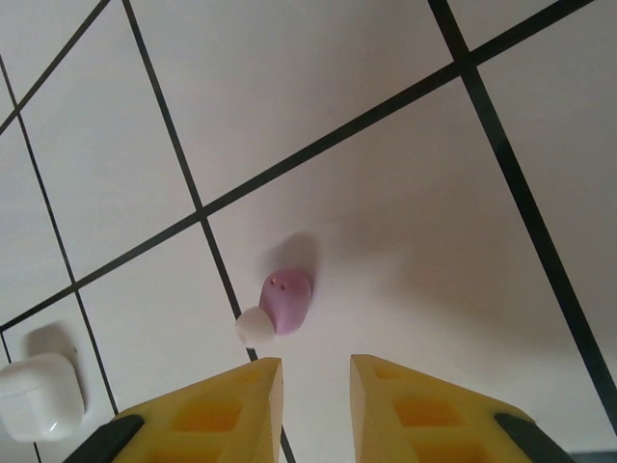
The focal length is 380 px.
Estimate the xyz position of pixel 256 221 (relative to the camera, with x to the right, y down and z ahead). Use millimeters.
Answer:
(-18, -5, 131)

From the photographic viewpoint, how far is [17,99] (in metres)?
0.200

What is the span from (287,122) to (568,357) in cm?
10.0

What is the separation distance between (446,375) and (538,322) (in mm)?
28

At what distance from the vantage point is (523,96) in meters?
0.089

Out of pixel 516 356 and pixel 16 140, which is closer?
pixel 516 356

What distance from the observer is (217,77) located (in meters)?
0.133

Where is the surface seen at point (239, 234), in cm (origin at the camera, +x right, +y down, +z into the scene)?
(-2.4, 0.0, 13.6)

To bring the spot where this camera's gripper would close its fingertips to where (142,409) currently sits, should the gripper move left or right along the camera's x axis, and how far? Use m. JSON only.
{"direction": "left", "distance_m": 0.031}

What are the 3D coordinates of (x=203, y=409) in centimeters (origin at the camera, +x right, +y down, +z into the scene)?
(-1.9, 3.2, 7.1)

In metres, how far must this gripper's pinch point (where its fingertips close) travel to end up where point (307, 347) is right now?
0.035

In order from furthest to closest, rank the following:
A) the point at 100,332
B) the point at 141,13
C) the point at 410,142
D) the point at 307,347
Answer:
the point at 100,332
the point at 141,13
the point at 307,347
the point at 410,142

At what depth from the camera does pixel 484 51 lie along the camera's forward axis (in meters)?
0.092

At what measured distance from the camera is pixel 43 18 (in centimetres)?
18.0

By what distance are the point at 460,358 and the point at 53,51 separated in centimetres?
21.7

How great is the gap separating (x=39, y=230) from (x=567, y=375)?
0.241 metres

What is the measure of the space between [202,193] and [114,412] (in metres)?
0.128

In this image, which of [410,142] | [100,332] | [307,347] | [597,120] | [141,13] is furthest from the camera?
[100,332]

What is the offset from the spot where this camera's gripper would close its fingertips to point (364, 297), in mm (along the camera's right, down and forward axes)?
(15, -16, 22)

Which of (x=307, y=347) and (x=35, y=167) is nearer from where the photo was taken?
(x=307, y=347)

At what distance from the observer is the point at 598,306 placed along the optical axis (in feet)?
0.284

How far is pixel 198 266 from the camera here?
14.8 cm

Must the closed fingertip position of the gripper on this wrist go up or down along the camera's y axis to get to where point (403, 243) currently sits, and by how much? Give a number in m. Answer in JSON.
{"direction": "up", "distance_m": 0.032}

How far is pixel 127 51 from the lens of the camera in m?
0.154

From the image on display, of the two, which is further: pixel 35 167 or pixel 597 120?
pixel 35 167

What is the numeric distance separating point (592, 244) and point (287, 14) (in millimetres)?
104

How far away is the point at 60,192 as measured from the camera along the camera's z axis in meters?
0.190
